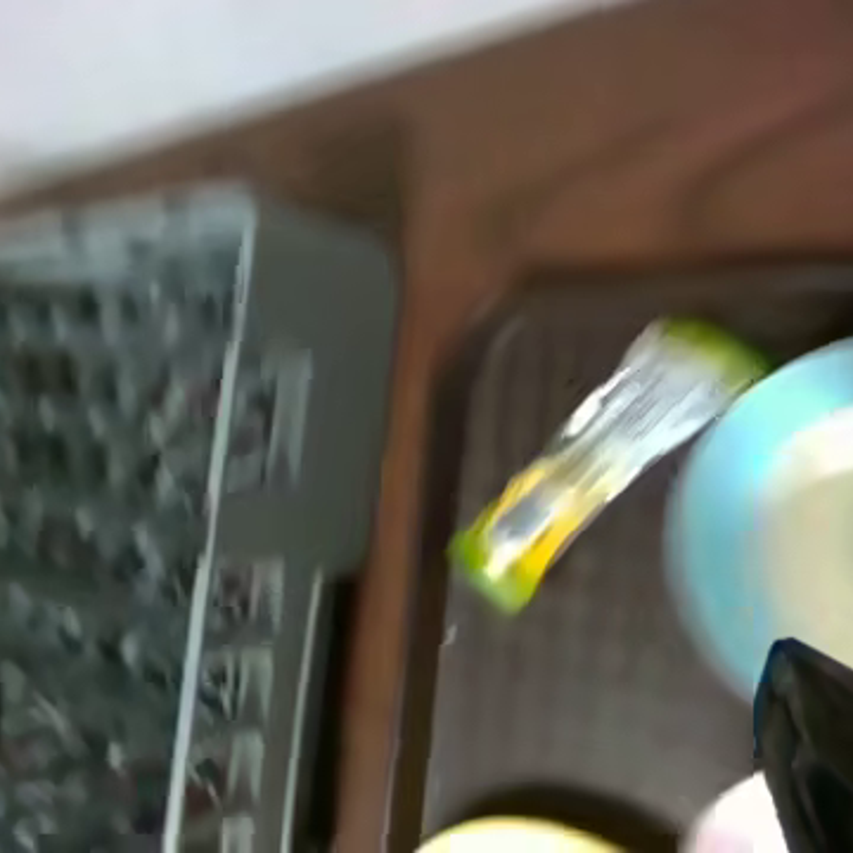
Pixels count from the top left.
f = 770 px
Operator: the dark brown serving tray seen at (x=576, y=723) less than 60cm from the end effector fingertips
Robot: Yes
